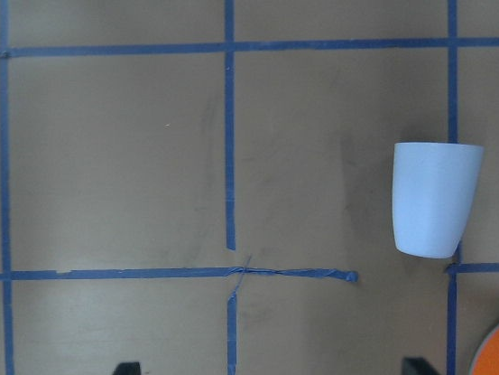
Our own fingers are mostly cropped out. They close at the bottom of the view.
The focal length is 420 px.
**Question:** Where does the cup located at <435, 182> sit, left or right, with respect to the gripper? Answer in a sentence.
**Answer:** The answer is right.

**Question:** How far from the camera would you say the cup located at <435, 182> is? Use meters. Tell me briefly.
**Answer:** Approximately 0.384 metres.

